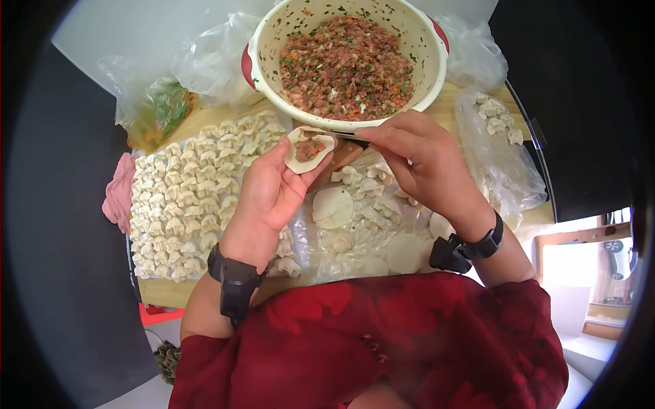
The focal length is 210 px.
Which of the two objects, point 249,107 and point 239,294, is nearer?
point 239,294

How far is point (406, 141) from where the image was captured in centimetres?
17.3

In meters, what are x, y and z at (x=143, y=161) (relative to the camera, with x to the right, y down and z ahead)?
(-0.451, -0.106, 0.362)

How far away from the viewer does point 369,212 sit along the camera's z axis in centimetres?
32.0

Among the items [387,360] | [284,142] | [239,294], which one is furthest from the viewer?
[284,142]

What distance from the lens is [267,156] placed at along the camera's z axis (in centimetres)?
23.1

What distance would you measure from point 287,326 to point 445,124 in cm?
43.3

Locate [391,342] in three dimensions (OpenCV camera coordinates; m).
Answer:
(0.065, 0.139, 0.171)

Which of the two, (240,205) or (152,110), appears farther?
(152,110)

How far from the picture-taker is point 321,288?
244mm

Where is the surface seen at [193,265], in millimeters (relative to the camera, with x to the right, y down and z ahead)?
(-241, 110, 315)

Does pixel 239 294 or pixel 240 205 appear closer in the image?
pixel 239 294

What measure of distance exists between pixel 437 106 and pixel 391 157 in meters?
0.272

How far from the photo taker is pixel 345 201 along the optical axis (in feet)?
1.117

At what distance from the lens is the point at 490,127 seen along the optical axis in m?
0.334

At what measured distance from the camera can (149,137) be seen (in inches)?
15.01

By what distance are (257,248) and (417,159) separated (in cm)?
19.0

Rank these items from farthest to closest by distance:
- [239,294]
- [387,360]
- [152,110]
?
[152,110]
[239,294]
[387,360]

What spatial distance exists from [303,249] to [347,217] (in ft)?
0.288

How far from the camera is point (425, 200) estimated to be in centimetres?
19.6

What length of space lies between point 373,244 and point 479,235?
0.176m

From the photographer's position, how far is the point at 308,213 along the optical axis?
1.109ft

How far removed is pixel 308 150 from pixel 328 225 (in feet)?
0.446
